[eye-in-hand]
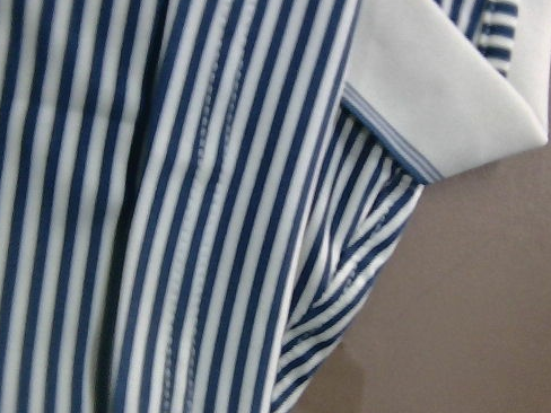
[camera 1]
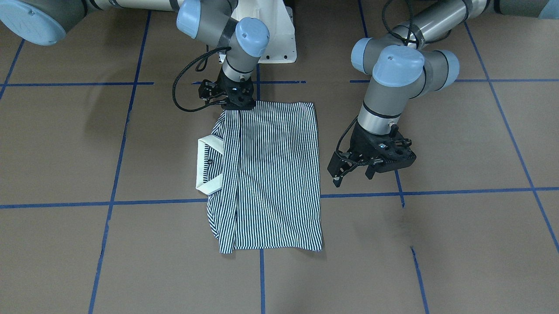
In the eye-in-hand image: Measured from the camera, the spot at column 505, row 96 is 16cm away.
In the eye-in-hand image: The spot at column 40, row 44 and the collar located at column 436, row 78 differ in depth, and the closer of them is the spot at column 40, row 44.
